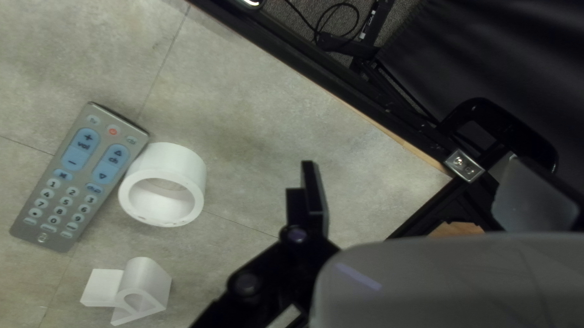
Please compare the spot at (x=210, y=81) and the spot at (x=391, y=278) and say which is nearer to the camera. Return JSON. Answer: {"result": "spot at (x=391, y=278)"}
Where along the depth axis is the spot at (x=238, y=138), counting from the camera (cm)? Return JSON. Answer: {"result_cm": 28.7}
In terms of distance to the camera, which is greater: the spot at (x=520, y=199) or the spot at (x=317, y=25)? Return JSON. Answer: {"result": "spot at (x=317, y=25)"}
